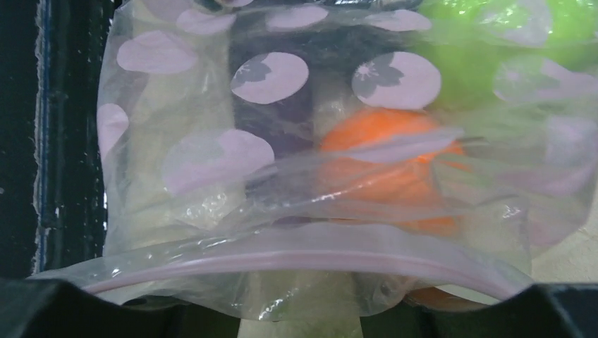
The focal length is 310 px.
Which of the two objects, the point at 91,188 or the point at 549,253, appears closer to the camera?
the point at 549,253

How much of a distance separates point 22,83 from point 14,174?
0.078 meters

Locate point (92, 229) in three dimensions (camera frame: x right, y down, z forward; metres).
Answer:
(-0.175, 0.047, 0.251)

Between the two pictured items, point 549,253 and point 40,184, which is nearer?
point 549,253

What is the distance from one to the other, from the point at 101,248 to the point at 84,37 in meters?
0.174

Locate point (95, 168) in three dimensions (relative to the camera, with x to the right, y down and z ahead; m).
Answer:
(-0.172, -0.003, 0.250)

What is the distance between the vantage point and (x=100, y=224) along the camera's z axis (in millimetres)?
250

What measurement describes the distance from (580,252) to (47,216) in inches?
15.56

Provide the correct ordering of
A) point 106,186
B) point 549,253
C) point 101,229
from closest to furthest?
point 549,253
point 106,186
point 101,229

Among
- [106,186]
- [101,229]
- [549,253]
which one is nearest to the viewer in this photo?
[549,253]

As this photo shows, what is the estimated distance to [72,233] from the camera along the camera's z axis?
254mm

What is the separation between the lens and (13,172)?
0.260 metres

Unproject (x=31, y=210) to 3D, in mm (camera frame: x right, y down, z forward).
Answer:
(-233, 32, 257)

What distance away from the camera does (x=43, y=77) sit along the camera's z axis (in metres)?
0.253

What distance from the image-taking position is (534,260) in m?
0.192

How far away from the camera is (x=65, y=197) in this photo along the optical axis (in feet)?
0.835

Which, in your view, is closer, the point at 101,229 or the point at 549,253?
the point at 549,253

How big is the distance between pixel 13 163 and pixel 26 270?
92mm

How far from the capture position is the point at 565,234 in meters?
0.185

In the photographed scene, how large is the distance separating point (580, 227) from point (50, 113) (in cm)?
39.9

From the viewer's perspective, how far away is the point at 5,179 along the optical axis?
26.2cm

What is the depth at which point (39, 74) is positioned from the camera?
0.252 m

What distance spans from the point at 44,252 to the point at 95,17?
20.2 cm
